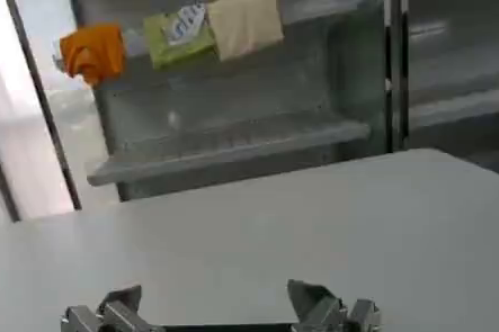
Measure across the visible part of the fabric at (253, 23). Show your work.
Real size: about 18.9 cm
Endpoints: (213, 32), (280, 18)
Size in the image = sqrt((280 - 213)^2 + (32 - 18)^2) = 68 px
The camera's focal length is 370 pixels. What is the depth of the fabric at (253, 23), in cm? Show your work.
Distance = focal length * real size / size in the image = 370 * 18.9 / 68 = 102.8 cm
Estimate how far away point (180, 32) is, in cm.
106.1
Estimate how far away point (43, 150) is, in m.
1.83
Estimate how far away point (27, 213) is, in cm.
195.3
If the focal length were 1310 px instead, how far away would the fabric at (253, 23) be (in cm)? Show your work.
Distance = focal length * real size / size in the image = 1310 * 18.9 / 68 = 364.1 cm
